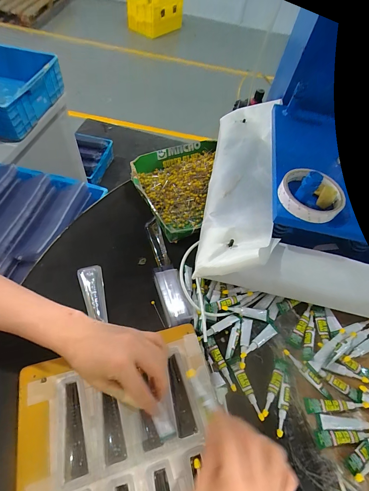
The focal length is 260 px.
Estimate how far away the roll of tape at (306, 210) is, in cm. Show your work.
Edge pixels: (277, 196), (345, 196)
Real size ~ 9.7 cm
Size in the image = 345 - 277 = 68 px
Depth = focal length * real size / size in the image = 260 * 9.7 / 68 = 37.1 cm
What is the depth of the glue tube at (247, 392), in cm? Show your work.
Edge pixels: (232, 358), (263, 421)
Real size ~ 9.9 cm
Size in the image = sqrt((263 - 232)**2 + (421 - 358)**2) = 70 px
Depth = focal length * real size / size in the image = 260 * 9.9 / 70 = 36.8 cm
